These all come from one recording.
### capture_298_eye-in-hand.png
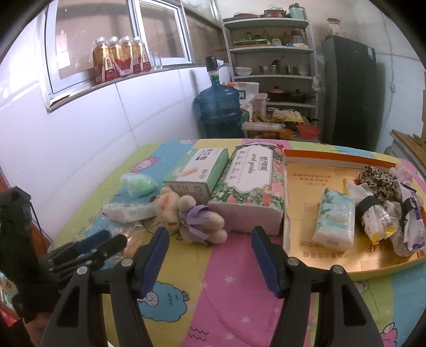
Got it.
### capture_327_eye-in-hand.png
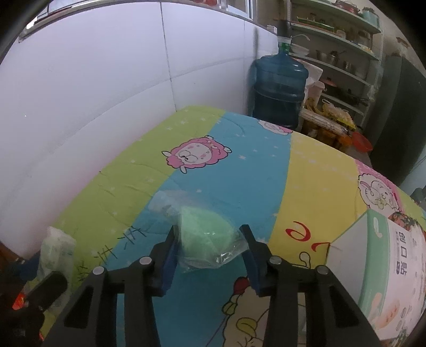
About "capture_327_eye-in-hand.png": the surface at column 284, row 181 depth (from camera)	7 inches.
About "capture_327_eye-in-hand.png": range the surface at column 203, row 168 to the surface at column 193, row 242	4 inches.
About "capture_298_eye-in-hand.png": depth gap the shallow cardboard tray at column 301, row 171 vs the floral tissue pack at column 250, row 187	3 inches.
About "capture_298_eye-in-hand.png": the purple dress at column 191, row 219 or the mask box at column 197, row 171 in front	The purple dress.
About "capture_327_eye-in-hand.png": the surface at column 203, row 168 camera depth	8 inches.
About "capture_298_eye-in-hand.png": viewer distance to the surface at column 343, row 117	47 inches.
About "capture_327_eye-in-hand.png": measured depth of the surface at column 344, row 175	7 inches.
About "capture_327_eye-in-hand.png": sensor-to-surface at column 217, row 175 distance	7 inches.
